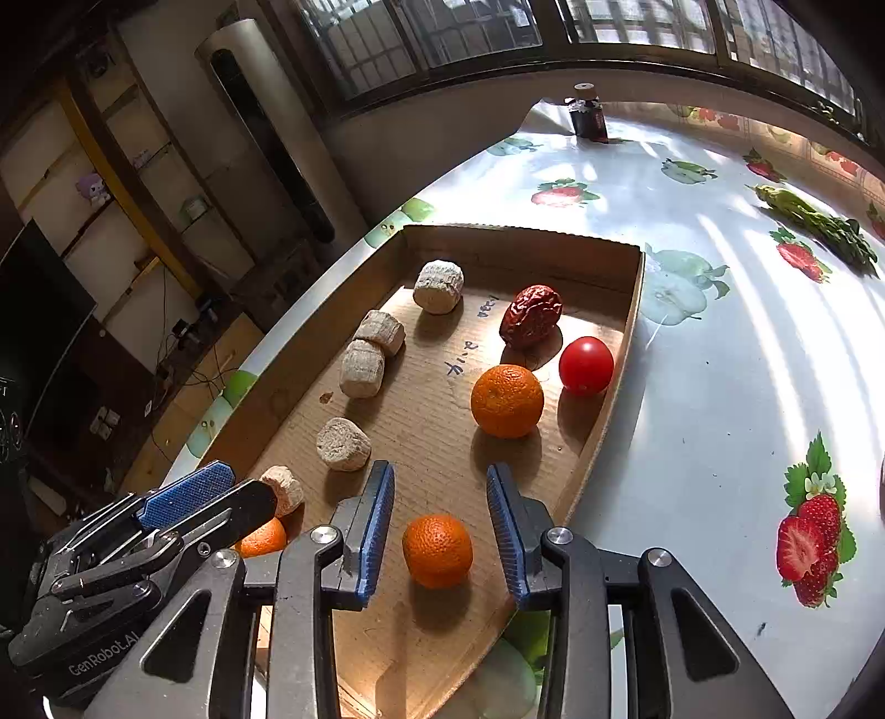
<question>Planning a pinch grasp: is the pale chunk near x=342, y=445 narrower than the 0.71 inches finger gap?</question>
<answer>No.</answer>
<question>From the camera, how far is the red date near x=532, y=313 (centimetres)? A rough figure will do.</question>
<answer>19</answer>
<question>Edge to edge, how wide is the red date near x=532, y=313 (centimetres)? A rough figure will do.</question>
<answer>3</answer>
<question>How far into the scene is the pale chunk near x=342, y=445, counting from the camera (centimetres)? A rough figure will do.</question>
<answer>18</answer>
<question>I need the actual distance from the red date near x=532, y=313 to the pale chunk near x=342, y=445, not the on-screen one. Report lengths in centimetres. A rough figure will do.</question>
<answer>13</answer>
